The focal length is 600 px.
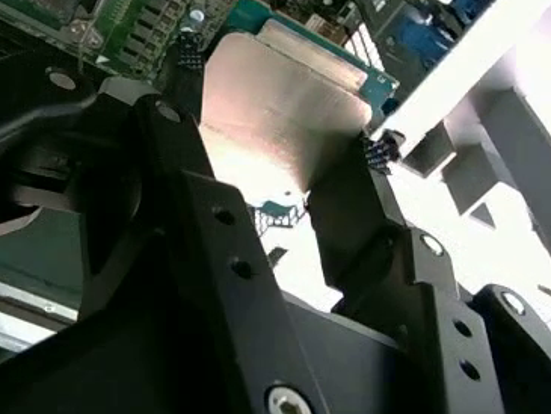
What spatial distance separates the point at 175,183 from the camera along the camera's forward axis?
0.088 meters

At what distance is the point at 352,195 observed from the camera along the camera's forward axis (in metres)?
0.142

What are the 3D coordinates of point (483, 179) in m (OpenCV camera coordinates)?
(0.140, -0.020, 0.417)

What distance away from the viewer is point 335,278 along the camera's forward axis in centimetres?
13.7

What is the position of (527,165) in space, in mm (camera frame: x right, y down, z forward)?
(148, -25, 365)

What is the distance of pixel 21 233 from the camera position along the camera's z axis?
30.2 cm

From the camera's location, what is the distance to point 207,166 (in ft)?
0.329

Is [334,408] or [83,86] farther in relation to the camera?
[83,86]

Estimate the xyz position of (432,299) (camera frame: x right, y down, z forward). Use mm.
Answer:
(25, 15, 101)

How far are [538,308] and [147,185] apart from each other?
0.543 meters

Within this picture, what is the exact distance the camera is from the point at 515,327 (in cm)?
11.0

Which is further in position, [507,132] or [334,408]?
[507,132]

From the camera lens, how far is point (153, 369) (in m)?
0.069

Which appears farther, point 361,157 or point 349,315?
point 361,157

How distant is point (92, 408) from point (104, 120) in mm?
59

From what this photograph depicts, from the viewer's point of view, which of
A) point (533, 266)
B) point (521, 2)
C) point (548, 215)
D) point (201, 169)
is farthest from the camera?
point (533, 266)

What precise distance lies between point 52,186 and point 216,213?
0.038 m

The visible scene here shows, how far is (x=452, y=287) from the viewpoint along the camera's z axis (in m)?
0.112

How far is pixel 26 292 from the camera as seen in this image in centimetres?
27.4

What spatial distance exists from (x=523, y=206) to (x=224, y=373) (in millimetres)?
454

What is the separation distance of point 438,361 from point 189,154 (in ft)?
0.162

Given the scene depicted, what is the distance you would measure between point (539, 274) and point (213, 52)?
47.0cm

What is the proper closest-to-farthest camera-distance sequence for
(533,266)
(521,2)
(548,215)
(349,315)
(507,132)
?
(349,315)
(521,2)
(548,215)
(507,132)
(533,266)
